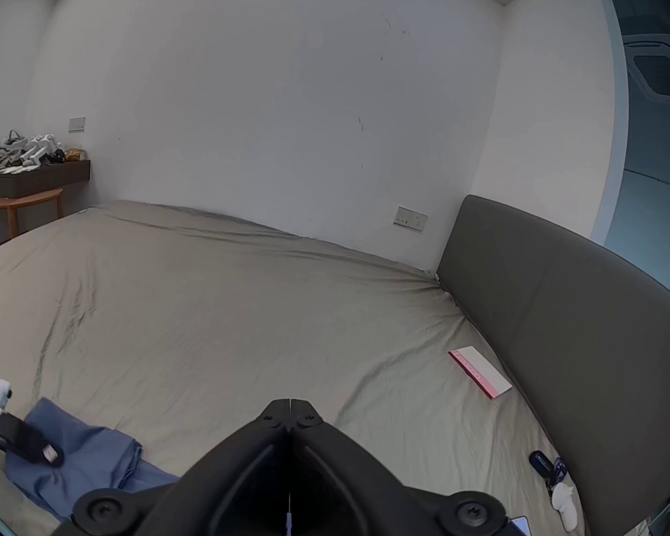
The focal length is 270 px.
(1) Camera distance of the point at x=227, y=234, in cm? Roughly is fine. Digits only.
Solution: 115
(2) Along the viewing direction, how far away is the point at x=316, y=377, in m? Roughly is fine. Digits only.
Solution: 0.54
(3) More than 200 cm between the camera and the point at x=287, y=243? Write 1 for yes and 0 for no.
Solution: 0
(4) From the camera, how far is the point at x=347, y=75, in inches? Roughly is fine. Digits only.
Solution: 45
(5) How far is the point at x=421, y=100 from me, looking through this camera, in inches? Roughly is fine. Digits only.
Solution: 47
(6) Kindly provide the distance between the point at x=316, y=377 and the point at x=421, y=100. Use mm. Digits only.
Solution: 1382
